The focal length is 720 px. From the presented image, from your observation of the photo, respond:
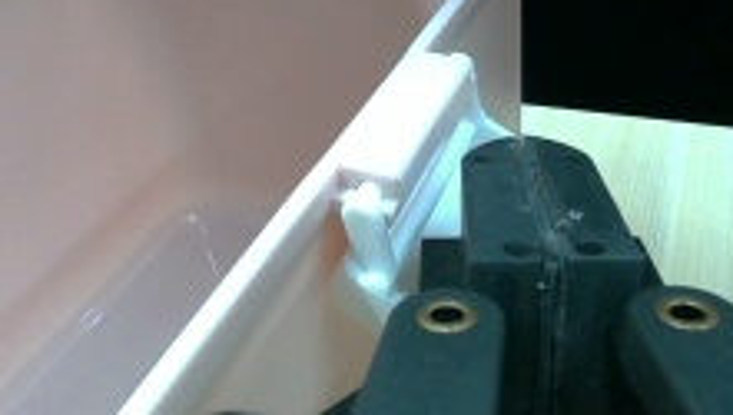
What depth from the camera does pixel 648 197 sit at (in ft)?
0.893

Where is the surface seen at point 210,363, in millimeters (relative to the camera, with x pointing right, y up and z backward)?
(-14, -14, -69)

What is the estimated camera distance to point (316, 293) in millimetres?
88

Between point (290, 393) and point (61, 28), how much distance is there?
198mm

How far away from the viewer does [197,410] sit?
68 millimetres

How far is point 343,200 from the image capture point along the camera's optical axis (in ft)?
0.301

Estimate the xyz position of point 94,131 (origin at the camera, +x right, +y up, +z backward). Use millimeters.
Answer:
(-92, 27, -261)

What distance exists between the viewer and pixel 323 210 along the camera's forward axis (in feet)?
0.299

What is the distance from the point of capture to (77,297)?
268 millimetres

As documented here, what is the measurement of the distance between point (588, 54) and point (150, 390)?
762 mm

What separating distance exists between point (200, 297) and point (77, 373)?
44 mm

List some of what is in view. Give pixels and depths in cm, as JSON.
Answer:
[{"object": "white latch", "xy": [399, 174], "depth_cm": 8.6}]

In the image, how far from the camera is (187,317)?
25.9 centimetres

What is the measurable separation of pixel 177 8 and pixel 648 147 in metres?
0.196

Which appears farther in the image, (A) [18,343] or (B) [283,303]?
(A) [18,343]

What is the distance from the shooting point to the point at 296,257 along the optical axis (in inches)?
3.62

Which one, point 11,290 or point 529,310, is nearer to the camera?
point 529,310
